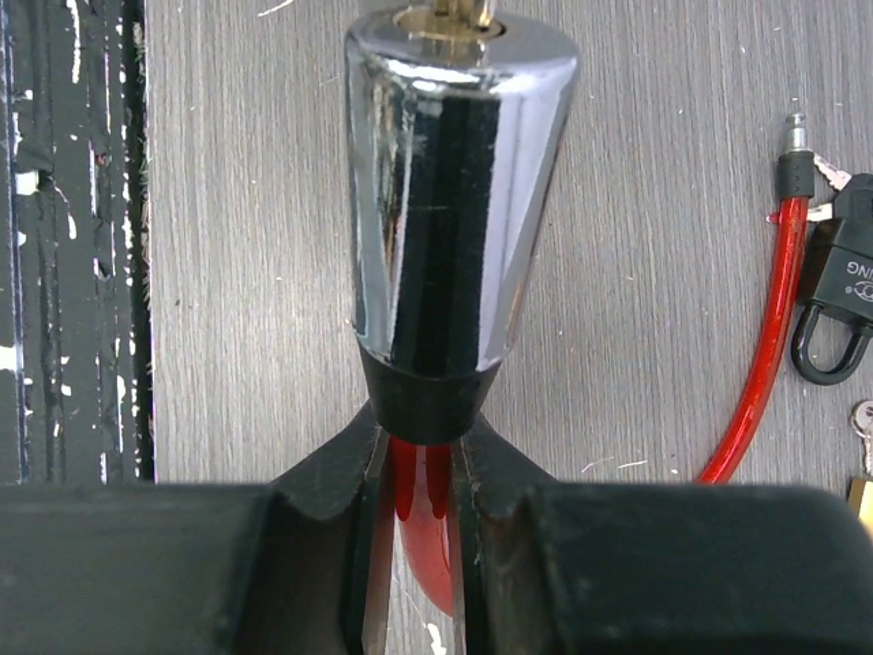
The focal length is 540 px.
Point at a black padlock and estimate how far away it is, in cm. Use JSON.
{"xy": [835, 289], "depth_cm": 28.8}
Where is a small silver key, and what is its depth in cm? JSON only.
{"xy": [862, 415], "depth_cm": 30.9}
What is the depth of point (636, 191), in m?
0.31
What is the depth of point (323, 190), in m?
0.30
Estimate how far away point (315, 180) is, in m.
0.30
